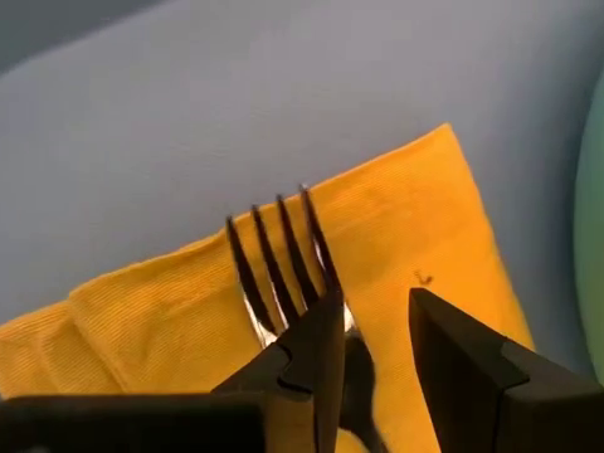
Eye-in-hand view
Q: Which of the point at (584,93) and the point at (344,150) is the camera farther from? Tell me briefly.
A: The point at (584,93), by depth.
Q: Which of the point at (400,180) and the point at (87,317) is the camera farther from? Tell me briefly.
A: The point at (400,180), by depth.
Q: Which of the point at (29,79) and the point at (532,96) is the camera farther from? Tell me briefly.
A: The point at (532,96), by depth.
